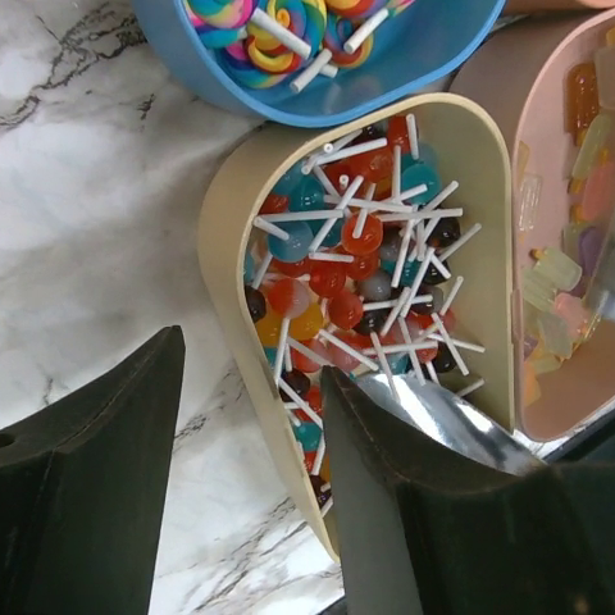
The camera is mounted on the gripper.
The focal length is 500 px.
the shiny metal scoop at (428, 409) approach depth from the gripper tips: 0.019 m
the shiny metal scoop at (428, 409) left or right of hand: right
